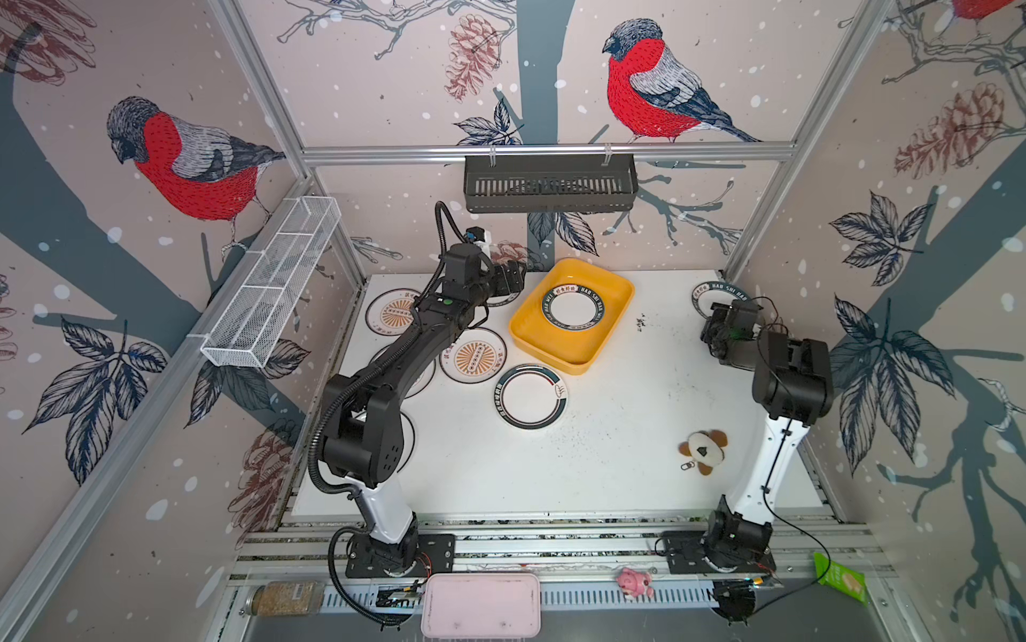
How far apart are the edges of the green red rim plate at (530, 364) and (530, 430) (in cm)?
16.7
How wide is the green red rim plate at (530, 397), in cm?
18.8
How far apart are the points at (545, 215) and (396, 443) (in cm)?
79.1
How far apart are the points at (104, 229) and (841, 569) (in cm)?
131.3
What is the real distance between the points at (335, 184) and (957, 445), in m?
1.35
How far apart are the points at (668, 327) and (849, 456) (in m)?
0.47
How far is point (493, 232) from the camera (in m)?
1.15
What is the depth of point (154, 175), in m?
0.60
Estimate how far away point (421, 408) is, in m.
0.94
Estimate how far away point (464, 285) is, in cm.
67.8
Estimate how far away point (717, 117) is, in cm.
90.7
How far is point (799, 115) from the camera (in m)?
0.89
